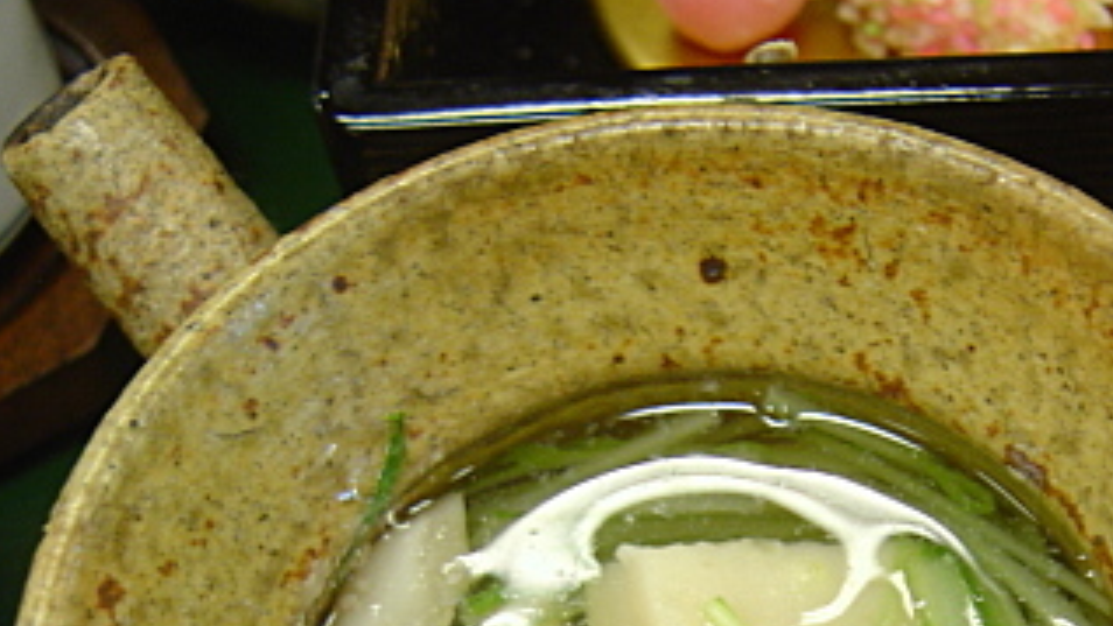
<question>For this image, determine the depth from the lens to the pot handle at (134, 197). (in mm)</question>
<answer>About 213 millimetres.</answer>
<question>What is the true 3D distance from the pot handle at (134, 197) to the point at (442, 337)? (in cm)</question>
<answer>About 3.0 centimetres.</answer>
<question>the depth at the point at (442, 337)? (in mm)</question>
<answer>About 224 millimetres.</answer>
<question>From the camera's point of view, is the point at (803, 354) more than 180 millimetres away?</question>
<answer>Yep.</answer>
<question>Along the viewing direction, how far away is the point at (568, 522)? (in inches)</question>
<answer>About 9.4 inches.</answer>
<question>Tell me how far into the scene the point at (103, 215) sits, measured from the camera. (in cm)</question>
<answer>About 21.3 centimetres.</answer>
